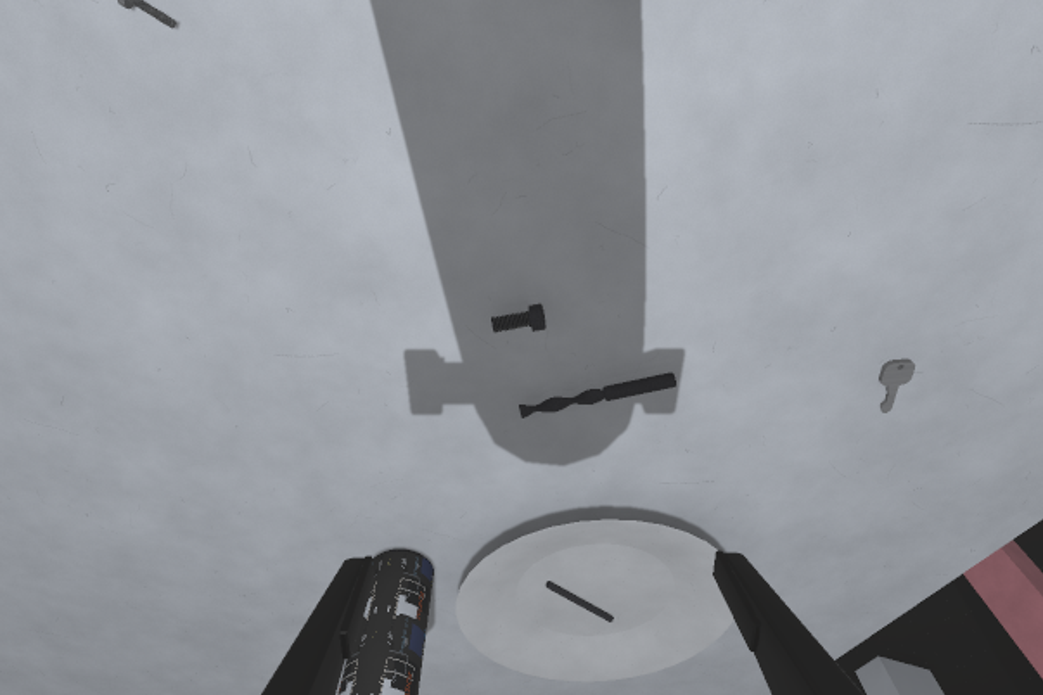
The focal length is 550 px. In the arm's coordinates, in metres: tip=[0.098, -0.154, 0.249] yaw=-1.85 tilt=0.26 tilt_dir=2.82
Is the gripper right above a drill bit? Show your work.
Drill bit: pixel (604, 393)
Spot straight below the gripper: (528, 266)
Offset right in the image ≈ 0.050 m
Offset up in the image ≈ -0.086 m
Image right, in the arm's axes = (cos(yaw), sin(yaw)) = (cos(-1.85), sin(-1.85)) = (-0.276, -0.961)
Image up, in the arm's axes = (-sin(yaw), cos(yaw)) = (0.961, -0.276)
Move = offset right × image right + offset up × image up = 0.050 × (-0.276, -0.961) + (-0.086) × (0.961, -0.276) = (-0.096, -0.024) m
Target = tip + move = (0.098, -0.154) + (-0.096, -0.024) = (0.002, -0.178) m
Length of the move = √((-0.096)² + (-0.024)²) = 0.099 m
Lined up (within 0.02 m)? 0.099 ≥ 0.02, so no
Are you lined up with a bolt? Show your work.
Bolt: pixel (521, 320)
Spot straight below the gripper: (528, 266)
Offset right in the image ≈ -0.003 m
Offset up in the image ≈ -0.029 m
Image right, in the arm's axes = (cos(yaw), sin(yaw)) = (cos(-1.85), sin(-1.85)) = (-0.276, -0.961)
Image up, in the arm's axes = (-sin(yaw), cos(yaw)) = (0.961, -0.276)
Move = offset right × image right + offset up × image up = -0.003 × (-0.276, -0.961) + (-0.029) × (0.961, -0.276) = (-0.027, 0.011) m
Target = tip + move = (0.098, -0.154) + (-0.027, 0.011) = (0.071, -0.143) m
Length of the move = √((-0.027)² + 0.011²) = 0.029 m
Lined up (within 0.02 m)? 0.029 ≥ 0.02, so no
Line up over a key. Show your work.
Key: pixel (895, 379)
Spot straight below the gripper: (528, 266)
Offset right in the image ≈ 0.236 m
Offset up in the image ≈ -0.079 m
Image right, in the arm's axes = (cos(yaw), sin(yaw)) = (cos(-1.85), sin(-1.85)) = (-0.276, -0.961)
Image up, in the arm's axes = (-sin(yaw), cos(yaw)) = (0.961, -0.276)
Move = offset right × image right + offset up × image up = 0.236 × (-0.276, -0.961) + (-0.079) × (0.961, -0.276) = (-0.141, -0.205) m
Target = tip + move = (0.098, -0.154) + (-0.141, -0.205) = (-0.043, -0.359) m
Length of the move = √((-0.141)² + (-0.205)²) = 0.249 m
Already lined up (within 0.02 m)? 0.249 ≥ 0.02, so no
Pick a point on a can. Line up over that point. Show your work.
Can: pixel (386, 652)
Spot straight below the gripper: (528, 266)
Offset right in the image ≈ -0.095 m
Offset up in the image ≈ -0.250 m
Image right, in the arm's axes = (cos(yaw), sin(yaw)) = (cos(-1.85), sin(-1.85)) = (-0.276, -0.961)
Image up, in the arm's axes = (-sin(yaw), cos(yaw)) = (0.961, -0.276)
Move = offset right × image right + offset up × image up = -0.095 × (-0.276, -0.961) + (-0.250) × (0.961, -0.276) = (-0.214, 0.160) m
Target = tip + move = (0.098, -0.154) + (-0.214, 0.160) = (-0.116, 0.006) m
Length of the move = √((-0.214)² + 0.160²) = 0.267 m
Already lined up (within 0.02 m)? 0.267 ≥ 0.02, so no
